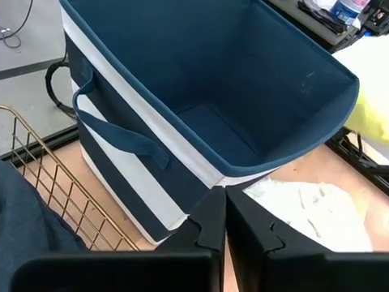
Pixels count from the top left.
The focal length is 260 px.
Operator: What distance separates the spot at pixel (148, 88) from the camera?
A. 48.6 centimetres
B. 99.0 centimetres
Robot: A. 48.6 centimetres
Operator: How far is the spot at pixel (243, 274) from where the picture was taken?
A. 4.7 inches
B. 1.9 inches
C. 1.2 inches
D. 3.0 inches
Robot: D. 3.0 inches
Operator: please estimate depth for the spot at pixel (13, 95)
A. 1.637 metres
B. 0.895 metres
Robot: A. 1.637 metres
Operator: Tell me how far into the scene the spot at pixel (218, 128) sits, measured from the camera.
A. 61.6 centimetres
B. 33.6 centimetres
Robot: A. 61.6 centimetres
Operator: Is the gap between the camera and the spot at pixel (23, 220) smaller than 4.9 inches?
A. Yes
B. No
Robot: B. No
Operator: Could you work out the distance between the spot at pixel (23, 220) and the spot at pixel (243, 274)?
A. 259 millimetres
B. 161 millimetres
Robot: A. 259 millimetres
